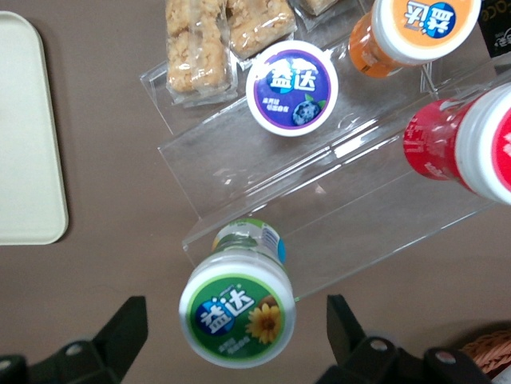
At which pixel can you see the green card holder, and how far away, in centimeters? I can't spot any green card holder.
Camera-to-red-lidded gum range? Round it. The scene depth at the red-lidded gum is 13cm.
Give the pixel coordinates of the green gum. (237, 308)
